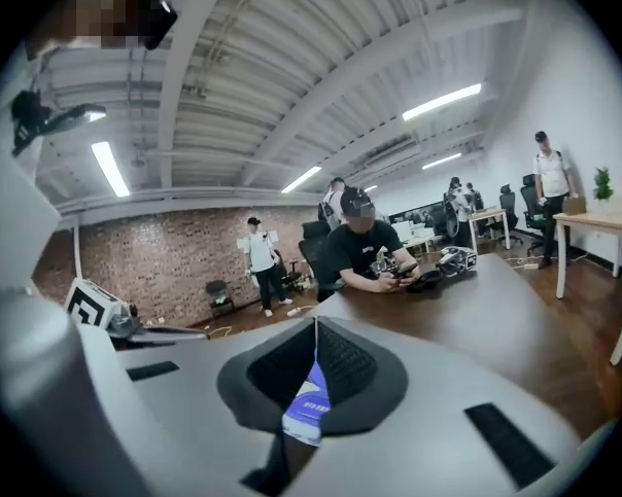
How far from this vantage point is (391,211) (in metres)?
4.799

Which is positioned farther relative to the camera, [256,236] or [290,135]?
[256,236]

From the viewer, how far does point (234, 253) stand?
3430 millimetres

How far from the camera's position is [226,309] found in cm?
303.0

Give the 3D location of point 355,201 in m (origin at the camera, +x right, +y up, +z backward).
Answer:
(0.211, 0.223, -0.694)

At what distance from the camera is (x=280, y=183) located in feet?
14.000

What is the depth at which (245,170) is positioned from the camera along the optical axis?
9.740 ft

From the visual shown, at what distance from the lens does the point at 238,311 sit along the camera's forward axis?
314.3 centimetres

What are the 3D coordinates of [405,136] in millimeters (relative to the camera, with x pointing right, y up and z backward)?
(2218, 2630, -2792)

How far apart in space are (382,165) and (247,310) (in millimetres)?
4841

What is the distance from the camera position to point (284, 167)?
9.022 feet

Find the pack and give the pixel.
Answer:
(312, 400)

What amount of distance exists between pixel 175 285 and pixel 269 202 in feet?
10.029

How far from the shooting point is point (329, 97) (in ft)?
4.518

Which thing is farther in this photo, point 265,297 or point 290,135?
point 265,297

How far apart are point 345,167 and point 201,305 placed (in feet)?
16.010

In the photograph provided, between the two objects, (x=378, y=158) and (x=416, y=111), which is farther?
(x=378, y=158)

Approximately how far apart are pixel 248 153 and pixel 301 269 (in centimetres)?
328.3
